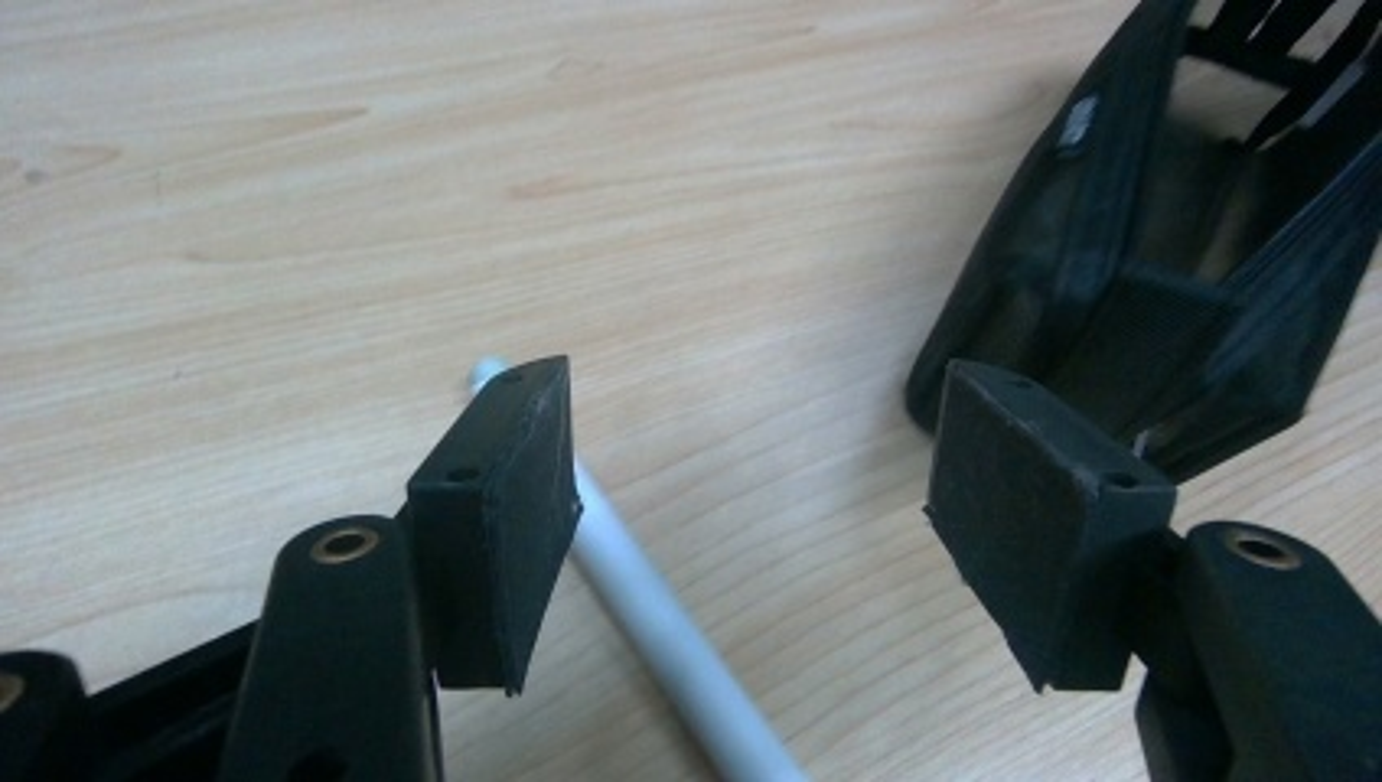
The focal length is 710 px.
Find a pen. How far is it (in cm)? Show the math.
Position in the image: (653, 601)
Edges: (640, 654), (689, 620)
Size in the image = √((689 - 640)² + (654 - 620)²) = 60 px
Actual size ≈ 1.2 cm
Depth = focal length · actual size / size in the image = 710 · 1.2 / 60 = 14.2 cm
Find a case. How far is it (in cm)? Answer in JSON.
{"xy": [1175, 278], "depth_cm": 10.8}
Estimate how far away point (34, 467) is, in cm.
16.1
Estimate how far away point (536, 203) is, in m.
0.220
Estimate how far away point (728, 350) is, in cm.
19.7
